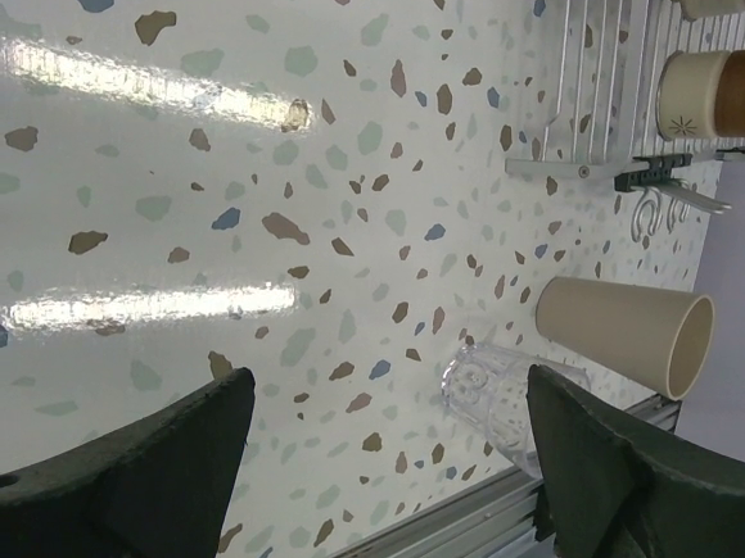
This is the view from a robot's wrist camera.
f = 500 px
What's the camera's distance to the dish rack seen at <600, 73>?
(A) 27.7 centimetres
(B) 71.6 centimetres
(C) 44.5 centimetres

(C) 44.5 centimetres

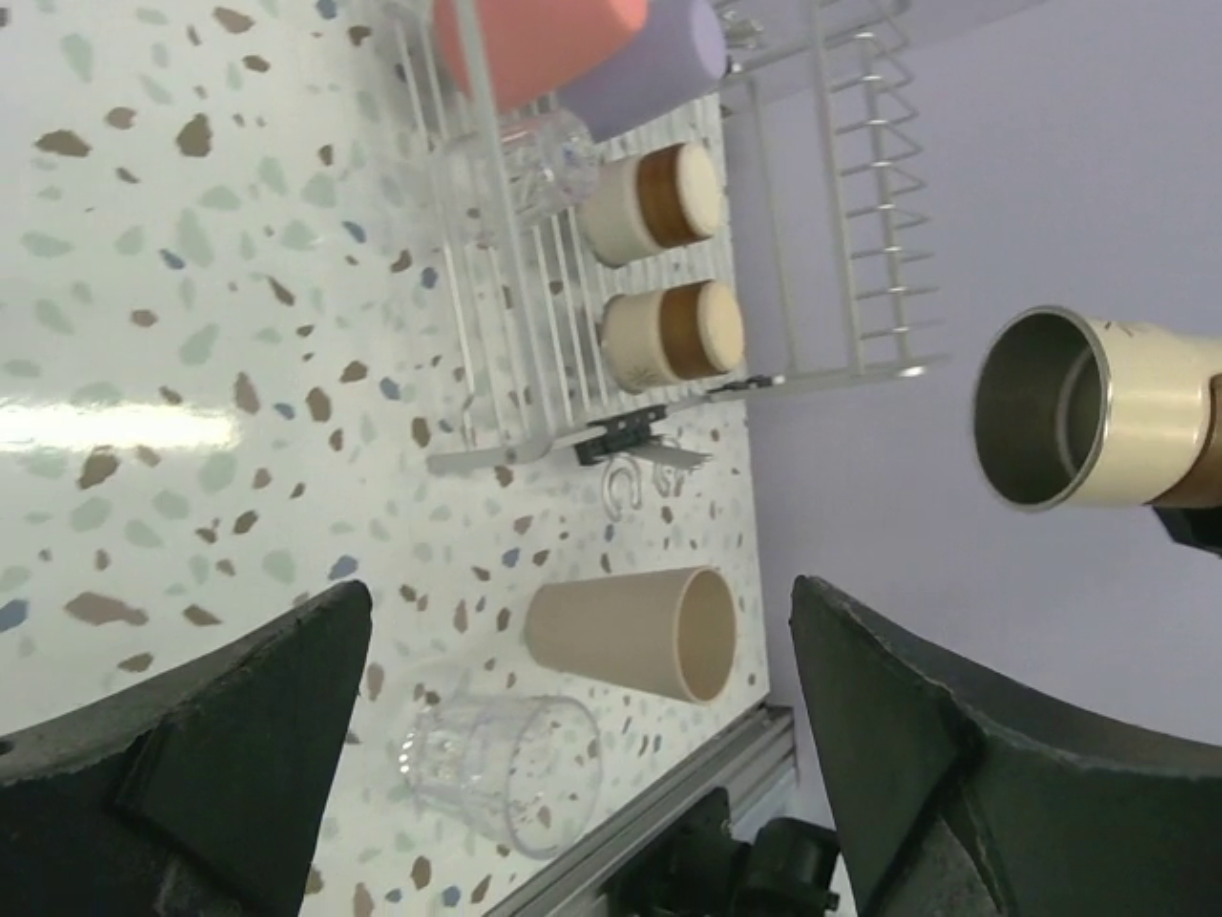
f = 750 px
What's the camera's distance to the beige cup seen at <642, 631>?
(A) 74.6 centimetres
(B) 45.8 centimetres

(B) 45.8 centimetres

